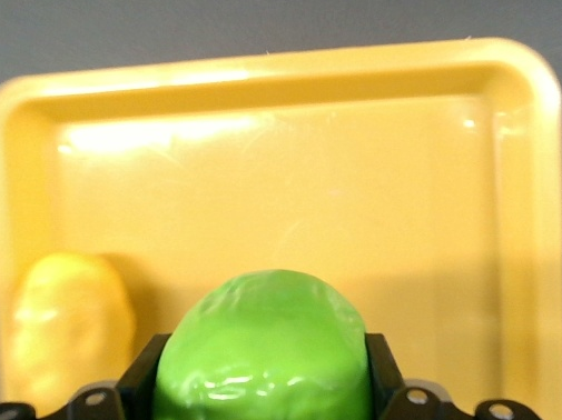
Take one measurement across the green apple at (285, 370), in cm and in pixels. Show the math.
Physical size ≈ 6.2 cm
Opposite edges: (157, 370), (368, 370)
Apparent size = 368 − 157 = 211 px
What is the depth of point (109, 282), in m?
0.254
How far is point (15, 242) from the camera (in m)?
0.254
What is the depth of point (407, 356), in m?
0.269
